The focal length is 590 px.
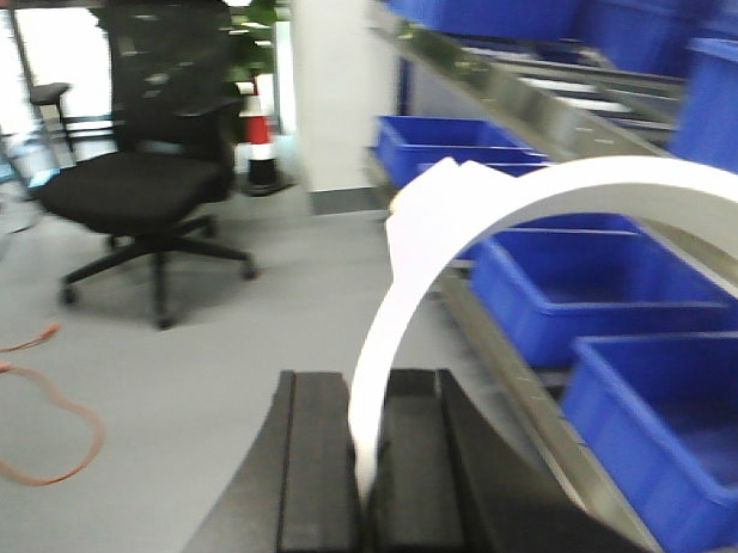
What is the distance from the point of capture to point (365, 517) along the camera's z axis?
9.0cm

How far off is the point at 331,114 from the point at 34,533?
1.62 metres

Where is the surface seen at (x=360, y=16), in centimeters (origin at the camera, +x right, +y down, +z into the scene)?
(-3.0, -92.2, 206.2)

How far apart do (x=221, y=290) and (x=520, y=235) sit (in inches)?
41.96

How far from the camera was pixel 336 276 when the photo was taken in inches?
82.38

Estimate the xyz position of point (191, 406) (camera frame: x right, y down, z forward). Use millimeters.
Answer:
(-469, 345, 1583)

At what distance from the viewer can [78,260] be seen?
217.6 cm

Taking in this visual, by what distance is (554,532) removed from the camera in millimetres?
70

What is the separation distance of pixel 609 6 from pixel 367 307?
1.10 metres

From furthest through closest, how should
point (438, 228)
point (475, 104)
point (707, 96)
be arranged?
point (475, 104), point (707, 96), point (438, 228)

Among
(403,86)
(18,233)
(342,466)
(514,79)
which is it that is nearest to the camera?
(342,466)

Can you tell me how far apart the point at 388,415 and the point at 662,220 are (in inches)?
3.23

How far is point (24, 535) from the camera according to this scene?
1.27m

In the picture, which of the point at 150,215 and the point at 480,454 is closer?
the point at 480,454

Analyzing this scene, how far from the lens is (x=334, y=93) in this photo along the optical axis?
2.20 meters

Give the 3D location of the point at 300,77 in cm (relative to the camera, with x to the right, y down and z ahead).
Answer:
(-26.4, -77.5, 226.5)

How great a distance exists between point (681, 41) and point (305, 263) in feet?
4.39

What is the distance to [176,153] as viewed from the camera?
82.53 inches

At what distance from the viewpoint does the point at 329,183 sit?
7.854 ft

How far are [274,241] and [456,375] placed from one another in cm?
95.8

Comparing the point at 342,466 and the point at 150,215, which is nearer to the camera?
the point at 342,466

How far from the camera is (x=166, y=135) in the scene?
6.682 ft

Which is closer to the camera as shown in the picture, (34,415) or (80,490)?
(80,490)
